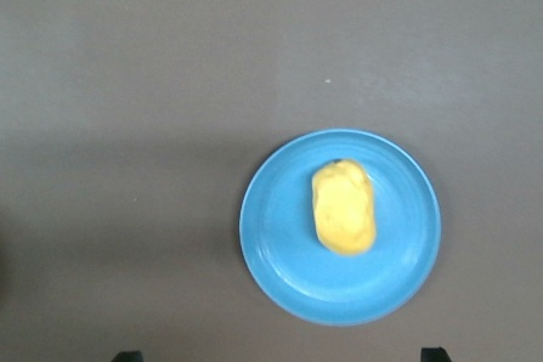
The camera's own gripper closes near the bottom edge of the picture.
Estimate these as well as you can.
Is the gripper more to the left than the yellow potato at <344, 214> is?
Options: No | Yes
Yes
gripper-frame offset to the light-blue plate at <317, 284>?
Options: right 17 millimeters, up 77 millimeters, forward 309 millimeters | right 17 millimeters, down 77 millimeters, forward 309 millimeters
right 17 millimeters, down 77 millimeters, forward 309 millimeters
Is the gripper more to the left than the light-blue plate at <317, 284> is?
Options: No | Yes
Yes
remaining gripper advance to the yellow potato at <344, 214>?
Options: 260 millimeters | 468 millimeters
260 millimeters
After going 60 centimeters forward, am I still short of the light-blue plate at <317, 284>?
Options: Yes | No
No
